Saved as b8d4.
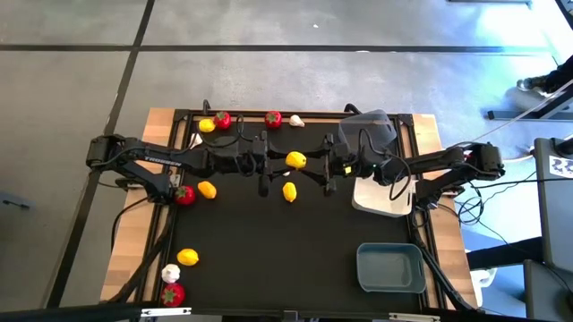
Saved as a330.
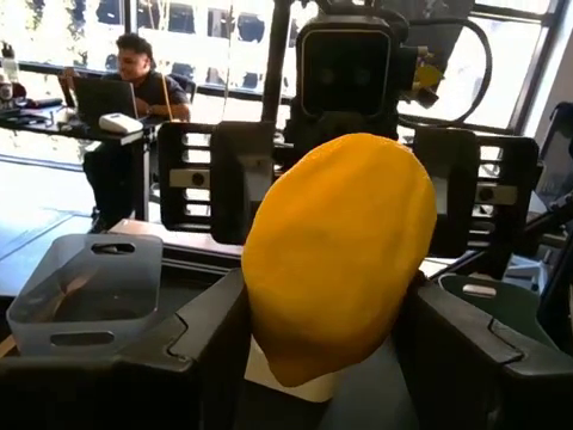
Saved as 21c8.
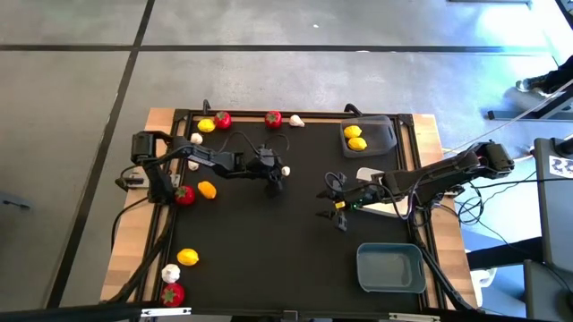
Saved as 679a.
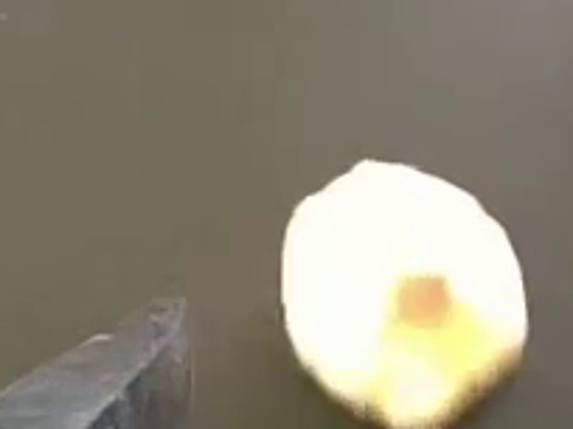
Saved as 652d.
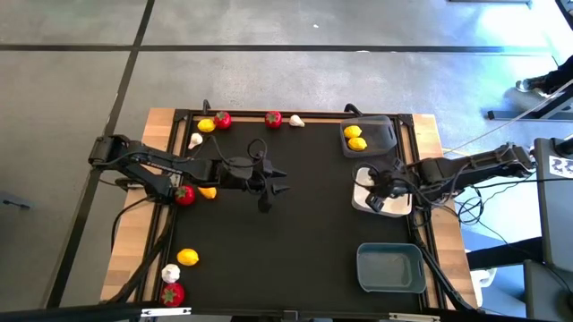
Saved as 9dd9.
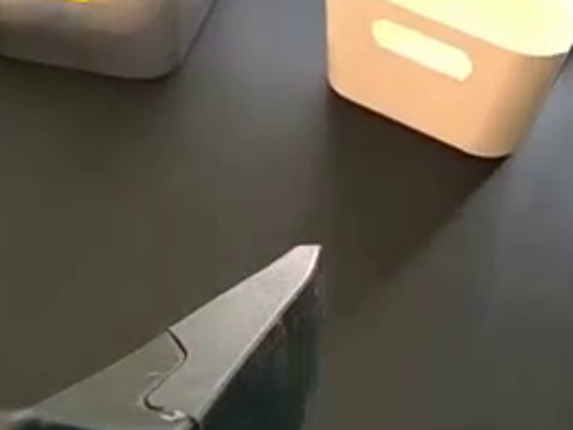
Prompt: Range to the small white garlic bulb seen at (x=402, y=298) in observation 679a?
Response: The small white garlic bulb seen at (x=402, y=298) in observation 679a sits about 0.131 metres away.

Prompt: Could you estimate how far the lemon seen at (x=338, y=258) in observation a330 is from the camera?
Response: 0.086 metres, roughly.

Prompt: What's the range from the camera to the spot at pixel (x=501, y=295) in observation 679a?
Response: I'd say 0.132 metres.

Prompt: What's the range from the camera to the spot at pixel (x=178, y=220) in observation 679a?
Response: Around 0.152 metres.

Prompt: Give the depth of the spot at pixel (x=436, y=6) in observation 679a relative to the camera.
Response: 0.166 metres or so.

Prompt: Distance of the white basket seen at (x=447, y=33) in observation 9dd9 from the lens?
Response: 0.338 metres from the camera.

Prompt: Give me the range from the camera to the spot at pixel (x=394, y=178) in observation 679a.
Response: The camera is 0.141 metres from the spot at pixel (x=394, y=178) in observation 679a.

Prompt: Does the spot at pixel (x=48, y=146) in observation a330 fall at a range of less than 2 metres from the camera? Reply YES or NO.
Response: NO

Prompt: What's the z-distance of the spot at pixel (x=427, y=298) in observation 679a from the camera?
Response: Around 0.131 metres.

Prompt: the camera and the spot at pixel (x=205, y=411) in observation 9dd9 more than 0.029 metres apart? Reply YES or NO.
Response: YES

